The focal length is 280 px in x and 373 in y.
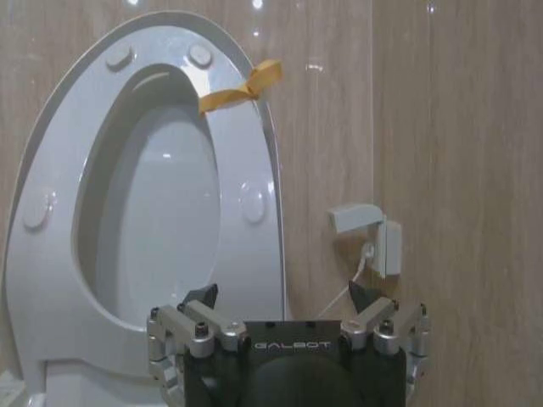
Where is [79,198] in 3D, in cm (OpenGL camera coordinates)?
(-28.3, 0.4, -39.2)

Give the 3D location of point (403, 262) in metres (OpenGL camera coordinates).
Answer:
(0.274, -0.095, -0.582)

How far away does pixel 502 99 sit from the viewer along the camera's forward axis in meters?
0.35

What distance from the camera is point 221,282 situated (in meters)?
0.37

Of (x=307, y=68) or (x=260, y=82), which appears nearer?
(x=260, y=82)

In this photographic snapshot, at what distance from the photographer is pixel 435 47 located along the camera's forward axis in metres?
0.50

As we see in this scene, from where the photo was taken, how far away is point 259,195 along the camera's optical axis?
15.42 inches

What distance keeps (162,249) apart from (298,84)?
1.550 feet

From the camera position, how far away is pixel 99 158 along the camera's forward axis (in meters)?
0.42

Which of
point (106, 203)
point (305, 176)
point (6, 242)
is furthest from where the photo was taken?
point (305, 176)

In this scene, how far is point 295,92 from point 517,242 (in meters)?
0.53

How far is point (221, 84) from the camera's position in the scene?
17.26 inches

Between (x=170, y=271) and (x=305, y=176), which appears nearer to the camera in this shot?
(x=170, y=271)

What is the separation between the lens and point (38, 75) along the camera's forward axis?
0.69 metres

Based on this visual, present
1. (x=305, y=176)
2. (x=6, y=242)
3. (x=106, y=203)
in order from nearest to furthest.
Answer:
(x=6, y=242) < (x=106, y=203) < (x=305, y=176)

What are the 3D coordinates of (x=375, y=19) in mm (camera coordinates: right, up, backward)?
(278, 383, -758)

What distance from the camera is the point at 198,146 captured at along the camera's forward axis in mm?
467

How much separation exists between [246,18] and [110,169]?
0.48 m

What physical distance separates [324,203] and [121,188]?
456 mm

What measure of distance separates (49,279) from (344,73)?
69.6 cm

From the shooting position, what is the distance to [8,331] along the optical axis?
37.7 cm

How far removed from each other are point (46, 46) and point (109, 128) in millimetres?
476

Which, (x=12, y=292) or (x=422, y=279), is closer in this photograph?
(x=12, y=292)
